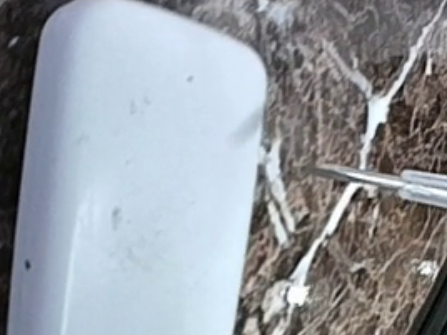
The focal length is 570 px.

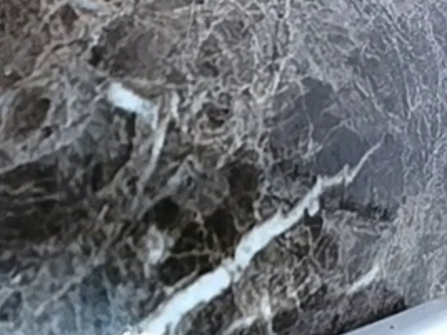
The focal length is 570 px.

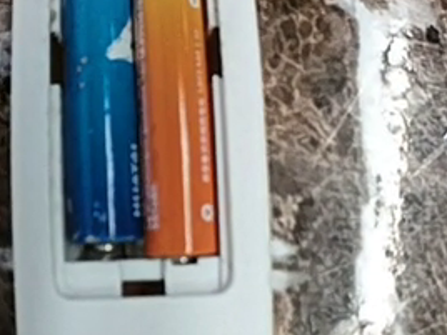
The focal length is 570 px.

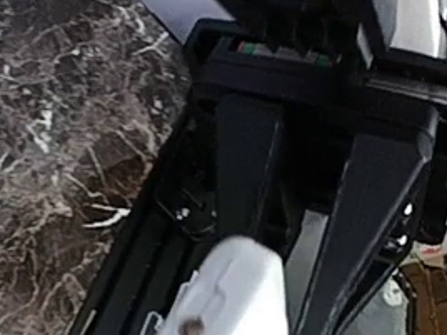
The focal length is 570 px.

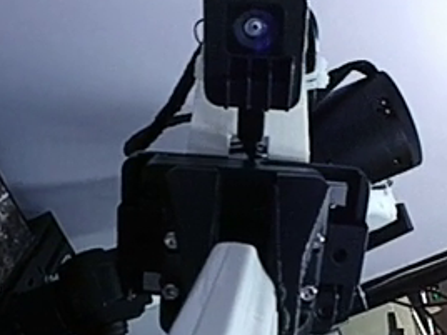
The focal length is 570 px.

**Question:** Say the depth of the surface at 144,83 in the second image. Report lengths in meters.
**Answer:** 0.098

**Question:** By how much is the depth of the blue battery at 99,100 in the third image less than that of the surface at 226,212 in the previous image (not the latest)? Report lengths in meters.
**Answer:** 0.078

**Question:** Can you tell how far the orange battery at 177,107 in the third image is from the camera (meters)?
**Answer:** 0.077

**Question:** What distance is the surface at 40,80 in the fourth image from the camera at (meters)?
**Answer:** 0.483

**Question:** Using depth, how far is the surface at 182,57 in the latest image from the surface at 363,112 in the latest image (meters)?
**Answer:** 0.442

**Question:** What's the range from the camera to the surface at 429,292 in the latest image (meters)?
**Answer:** 0.817

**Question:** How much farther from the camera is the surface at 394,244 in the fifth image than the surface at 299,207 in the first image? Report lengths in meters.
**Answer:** 0.613

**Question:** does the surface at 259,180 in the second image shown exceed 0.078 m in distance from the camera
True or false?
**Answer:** true

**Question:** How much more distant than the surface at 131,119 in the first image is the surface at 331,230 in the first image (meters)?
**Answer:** 0.091

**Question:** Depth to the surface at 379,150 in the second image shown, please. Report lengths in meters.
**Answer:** 0.159

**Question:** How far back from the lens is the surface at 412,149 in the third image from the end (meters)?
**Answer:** 0.101

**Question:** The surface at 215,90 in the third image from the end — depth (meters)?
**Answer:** 0.080

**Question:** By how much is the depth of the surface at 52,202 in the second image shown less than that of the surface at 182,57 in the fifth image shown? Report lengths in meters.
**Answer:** 0.617

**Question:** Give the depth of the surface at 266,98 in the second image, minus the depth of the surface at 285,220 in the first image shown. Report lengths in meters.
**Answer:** -0.050

